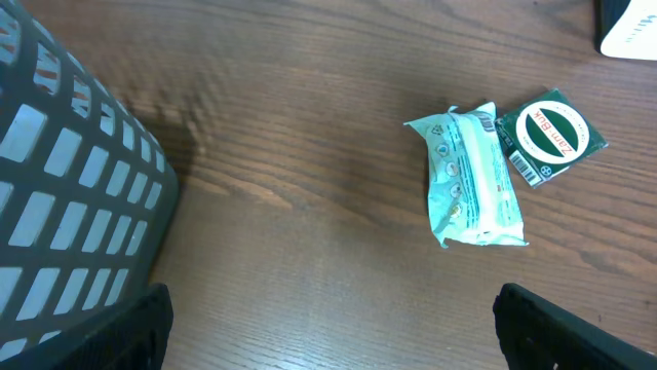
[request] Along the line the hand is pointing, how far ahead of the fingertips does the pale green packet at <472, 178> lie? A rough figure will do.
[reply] about 16 cm
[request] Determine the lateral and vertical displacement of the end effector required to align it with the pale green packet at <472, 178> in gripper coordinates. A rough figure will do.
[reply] 11 cm right / 4 cm down
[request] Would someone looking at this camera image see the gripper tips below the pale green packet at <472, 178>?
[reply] yes
